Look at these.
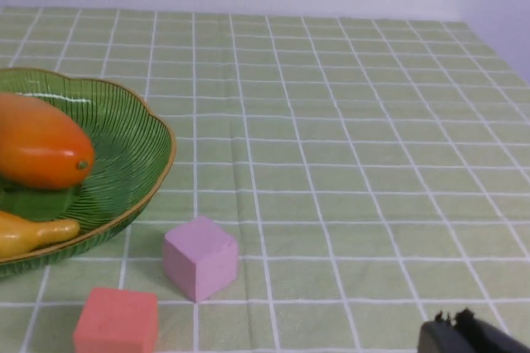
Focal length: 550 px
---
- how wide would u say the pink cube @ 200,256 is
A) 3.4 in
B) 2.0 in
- B
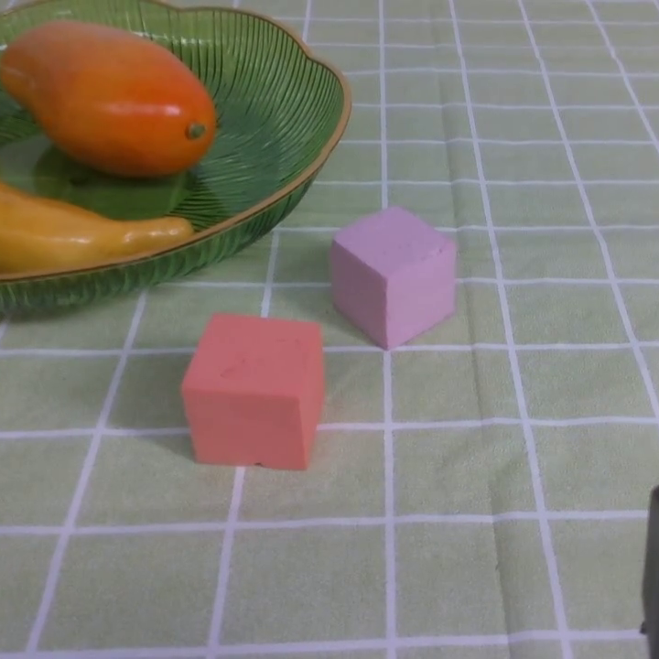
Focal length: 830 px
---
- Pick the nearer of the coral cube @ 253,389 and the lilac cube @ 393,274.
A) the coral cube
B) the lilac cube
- A
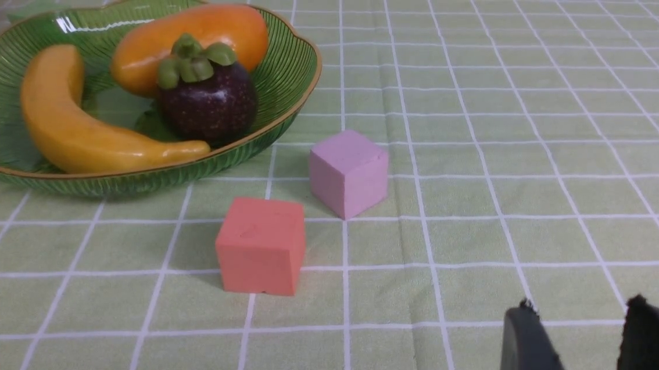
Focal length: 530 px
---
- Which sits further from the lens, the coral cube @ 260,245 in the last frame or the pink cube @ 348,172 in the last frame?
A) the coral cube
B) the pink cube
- B
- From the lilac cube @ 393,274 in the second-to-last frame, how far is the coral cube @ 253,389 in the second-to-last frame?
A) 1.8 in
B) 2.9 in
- B
